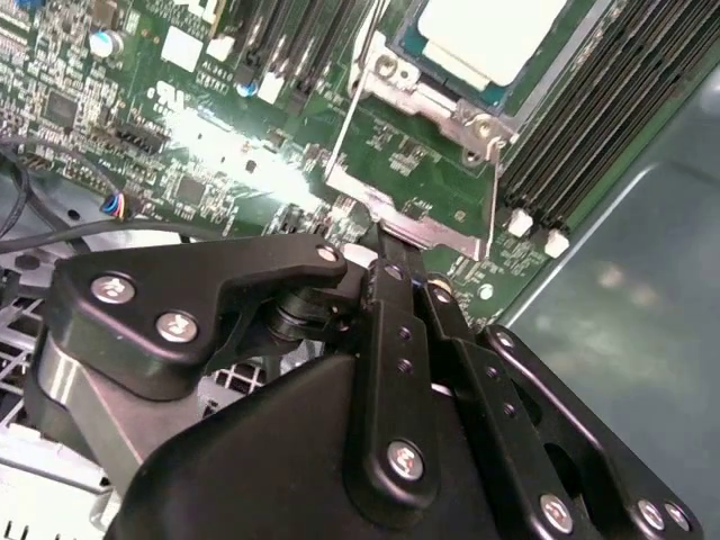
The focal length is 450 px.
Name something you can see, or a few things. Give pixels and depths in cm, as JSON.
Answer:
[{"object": "metal-framed socket", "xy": [433, 111], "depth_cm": 17.8}, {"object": "cpu", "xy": [492, 32], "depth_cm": 16.2}]

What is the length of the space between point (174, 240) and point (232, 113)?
75 mm

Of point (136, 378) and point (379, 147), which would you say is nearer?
point (136, 378)

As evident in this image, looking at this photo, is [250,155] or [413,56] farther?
[250,155]

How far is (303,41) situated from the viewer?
16.8cm

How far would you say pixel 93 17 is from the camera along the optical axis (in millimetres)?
164

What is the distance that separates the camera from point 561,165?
0.627ft

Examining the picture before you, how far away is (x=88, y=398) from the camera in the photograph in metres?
0.066

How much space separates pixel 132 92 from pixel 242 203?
62 mm

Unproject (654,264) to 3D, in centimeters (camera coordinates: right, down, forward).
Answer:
(11.0, -0.1, 16.4)

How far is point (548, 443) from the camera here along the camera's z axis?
0.103m

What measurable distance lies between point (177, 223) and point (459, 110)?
0.438 ft

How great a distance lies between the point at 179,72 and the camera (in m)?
0.176

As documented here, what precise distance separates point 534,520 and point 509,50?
15.8cm

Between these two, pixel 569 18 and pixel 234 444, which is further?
pixel 569 18

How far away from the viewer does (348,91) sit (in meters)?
0.179

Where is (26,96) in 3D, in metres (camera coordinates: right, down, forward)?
(-0.135, -0.070, 0.179)

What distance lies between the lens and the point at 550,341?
196 mm
